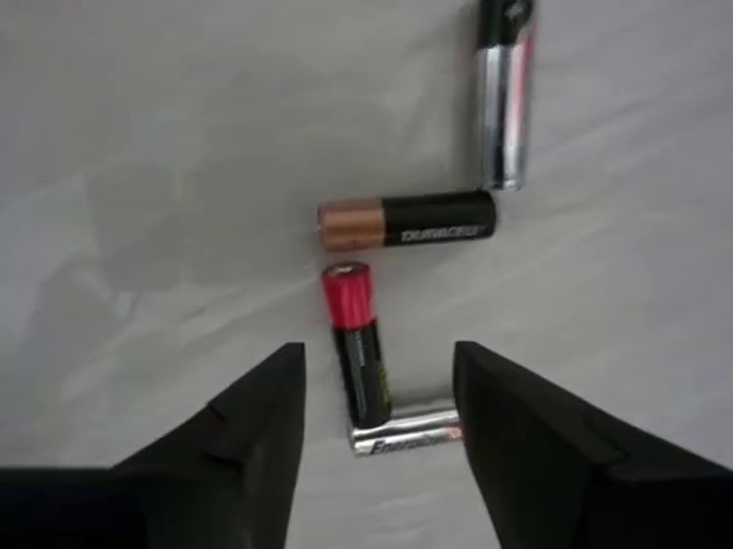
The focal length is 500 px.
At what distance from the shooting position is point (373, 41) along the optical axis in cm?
13.0

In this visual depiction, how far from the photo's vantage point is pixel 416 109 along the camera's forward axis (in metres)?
0.137

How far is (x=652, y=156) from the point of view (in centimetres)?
15.7

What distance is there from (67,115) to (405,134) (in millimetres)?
88

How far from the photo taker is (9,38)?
0.112 m

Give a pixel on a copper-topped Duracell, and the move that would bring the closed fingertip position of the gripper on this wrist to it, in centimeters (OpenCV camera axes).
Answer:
(408, 224), offset (0.9, -3.3, 2.3)

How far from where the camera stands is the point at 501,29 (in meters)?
0.126

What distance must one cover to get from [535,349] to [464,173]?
0.066m

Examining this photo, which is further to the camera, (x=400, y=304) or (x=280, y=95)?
(x=400, y=304)

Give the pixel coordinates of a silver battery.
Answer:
(408, 432)

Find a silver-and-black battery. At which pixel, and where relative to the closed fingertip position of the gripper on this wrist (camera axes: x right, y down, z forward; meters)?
[503, 92], offset (0.034, -0.068, 0.022)

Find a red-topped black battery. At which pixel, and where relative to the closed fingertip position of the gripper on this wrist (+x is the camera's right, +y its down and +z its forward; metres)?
[353, 339], offset (-0.006, -0.002, 0.031)

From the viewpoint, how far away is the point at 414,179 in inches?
5.64

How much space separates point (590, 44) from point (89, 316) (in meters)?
0.161

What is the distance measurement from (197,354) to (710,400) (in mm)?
187

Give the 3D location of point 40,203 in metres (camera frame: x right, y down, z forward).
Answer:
(-0.086, -0.019, 0.124)

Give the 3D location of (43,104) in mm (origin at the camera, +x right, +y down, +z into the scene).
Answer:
(-81, -43, 118)

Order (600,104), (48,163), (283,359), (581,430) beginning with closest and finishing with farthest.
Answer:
1. (581,430)
2. (283,359)
3. (48,163)
4. (600,104)

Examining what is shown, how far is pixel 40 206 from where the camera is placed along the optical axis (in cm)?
12.4

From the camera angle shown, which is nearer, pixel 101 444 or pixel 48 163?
pixel 48 163

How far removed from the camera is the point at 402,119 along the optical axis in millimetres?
138
